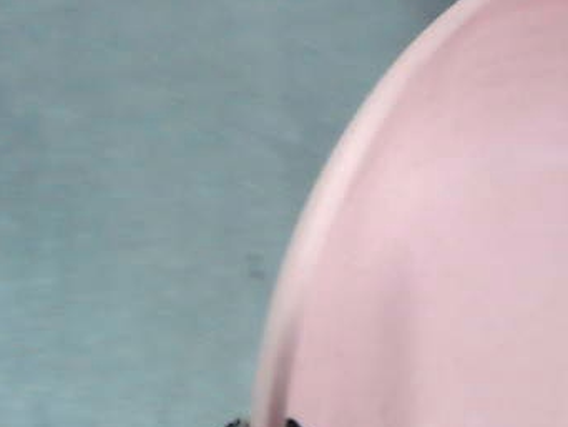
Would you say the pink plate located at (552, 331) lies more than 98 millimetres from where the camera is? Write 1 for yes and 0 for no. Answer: 1
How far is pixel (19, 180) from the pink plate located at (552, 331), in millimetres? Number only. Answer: 402
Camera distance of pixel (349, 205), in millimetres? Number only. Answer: 132
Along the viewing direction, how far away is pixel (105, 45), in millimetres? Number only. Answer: 517
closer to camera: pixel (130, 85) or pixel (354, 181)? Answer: pixel (354, 181)
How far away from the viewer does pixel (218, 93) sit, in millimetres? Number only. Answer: 483
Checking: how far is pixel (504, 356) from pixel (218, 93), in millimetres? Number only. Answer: 335
